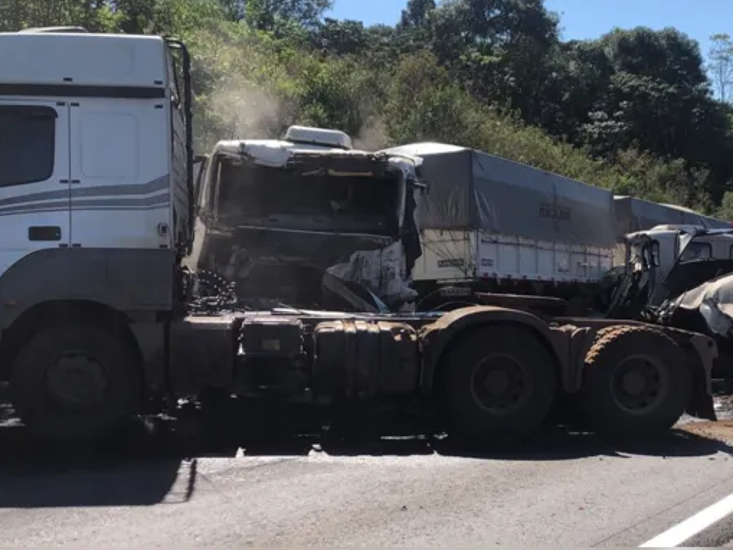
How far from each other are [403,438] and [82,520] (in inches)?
139

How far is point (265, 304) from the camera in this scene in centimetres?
904

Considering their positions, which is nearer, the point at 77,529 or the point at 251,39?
the point at 77,529

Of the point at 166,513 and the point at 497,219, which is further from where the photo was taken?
the point at 497,219

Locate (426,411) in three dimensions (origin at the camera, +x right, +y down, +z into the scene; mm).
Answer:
(582, 1307, 8638)

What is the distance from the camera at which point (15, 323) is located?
7.63m

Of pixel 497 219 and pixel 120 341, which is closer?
pixel 120 341

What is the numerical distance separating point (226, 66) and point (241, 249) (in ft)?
51.0

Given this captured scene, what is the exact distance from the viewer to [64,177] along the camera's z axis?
764 centimetres

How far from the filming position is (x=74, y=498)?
20.0 feet

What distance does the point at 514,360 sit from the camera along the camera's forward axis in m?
8.14

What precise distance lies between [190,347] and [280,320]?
817 millimetres

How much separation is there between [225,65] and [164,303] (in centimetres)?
1758

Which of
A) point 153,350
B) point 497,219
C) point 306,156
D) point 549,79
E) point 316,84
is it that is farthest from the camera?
point 549,79

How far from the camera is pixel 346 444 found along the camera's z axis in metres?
8.11

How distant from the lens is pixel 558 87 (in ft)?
161

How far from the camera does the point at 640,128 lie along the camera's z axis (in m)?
48.7

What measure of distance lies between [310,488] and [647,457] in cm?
300

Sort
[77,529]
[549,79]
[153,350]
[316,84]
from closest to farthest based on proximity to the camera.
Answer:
[77,529], [153,350], [316,84], [549,79]

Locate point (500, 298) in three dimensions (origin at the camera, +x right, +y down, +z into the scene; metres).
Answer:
(1.34, 0.24, 8.96)

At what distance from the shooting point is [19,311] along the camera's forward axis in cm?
746

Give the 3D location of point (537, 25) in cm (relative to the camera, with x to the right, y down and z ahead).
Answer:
(1010, -1472, 5274)

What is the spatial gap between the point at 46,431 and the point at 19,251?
1.52m
